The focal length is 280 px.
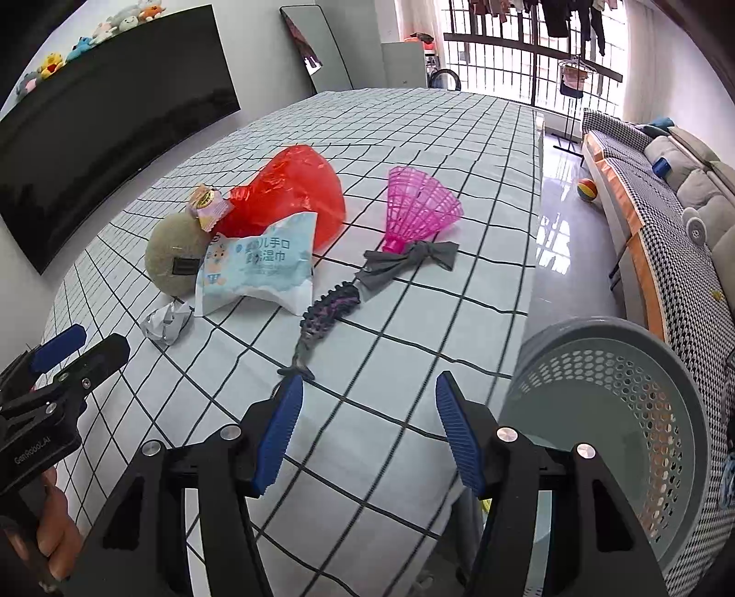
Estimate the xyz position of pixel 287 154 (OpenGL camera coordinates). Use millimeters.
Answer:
(-70, 135, -207)

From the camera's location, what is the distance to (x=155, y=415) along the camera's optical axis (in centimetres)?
15.7

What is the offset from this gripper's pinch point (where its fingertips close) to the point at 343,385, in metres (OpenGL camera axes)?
(-0.016, -0.005, -0.031)

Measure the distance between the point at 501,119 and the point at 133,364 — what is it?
733 millimetres

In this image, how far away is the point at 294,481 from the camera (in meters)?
0.128

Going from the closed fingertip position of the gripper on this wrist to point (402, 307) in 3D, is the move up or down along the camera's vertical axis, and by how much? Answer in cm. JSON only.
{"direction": "up", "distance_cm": 4.0}

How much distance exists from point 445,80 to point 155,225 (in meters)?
3.396

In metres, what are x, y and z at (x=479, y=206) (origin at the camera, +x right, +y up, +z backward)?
(0.108, 0.104, -0.248)

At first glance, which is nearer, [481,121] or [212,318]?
[212,318]

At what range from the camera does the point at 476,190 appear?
26.7 cm

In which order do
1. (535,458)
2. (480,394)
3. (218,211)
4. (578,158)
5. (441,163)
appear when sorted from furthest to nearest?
(578,158), (441,163), (218,211), (480,394), (535,458)

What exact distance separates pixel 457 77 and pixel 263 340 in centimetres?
361.8

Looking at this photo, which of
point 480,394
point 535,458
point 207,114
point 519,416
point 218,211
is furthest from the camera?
point 207,114

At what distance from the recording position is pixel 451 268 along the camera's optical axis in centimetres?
20.1

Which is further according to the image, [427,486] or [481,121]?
[481,121]

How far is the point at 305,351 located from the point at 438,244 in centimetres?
12.3

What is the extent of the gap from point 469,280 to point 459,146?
0.932ft

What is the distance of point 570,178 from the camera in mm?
1698

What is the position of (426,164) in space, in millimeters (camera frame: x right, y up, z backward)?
(72, 187, -315)

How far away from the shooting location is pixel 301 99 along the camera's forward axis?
163.5 cm

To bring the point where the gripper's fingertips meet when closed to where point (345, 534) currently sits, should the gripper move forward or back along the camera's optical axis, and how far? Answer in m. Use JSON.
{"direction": "back", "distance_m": 0.022}

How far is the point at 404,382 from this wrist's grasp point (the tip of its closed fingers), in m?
0.033

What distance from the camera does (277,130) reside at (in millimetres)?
549

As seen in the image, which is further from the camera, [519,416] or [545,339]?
[519,416]

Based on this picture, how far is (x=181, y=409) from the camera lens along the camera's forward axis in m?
0.159

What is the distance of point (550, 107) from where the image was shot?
2.225 metres

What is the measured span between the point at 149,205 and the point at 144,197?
0.114 meters
